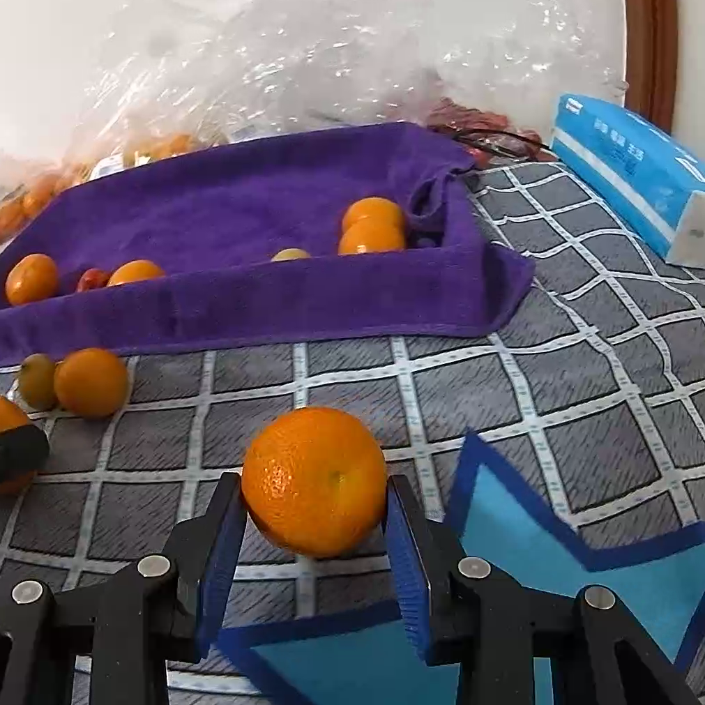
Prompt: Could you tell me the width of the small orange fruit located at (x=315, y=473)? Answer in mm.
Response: 37 millimetres

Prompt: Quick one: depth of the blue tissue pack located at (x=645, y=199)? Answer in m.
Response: 0.189 metres

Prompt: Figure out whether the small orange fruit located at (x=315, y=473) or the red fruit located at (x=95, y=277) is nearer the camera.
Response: the small orange fruit

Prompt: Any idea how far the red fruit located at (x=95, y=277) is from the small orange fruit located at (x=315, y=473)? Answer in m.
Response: 0.195 metres

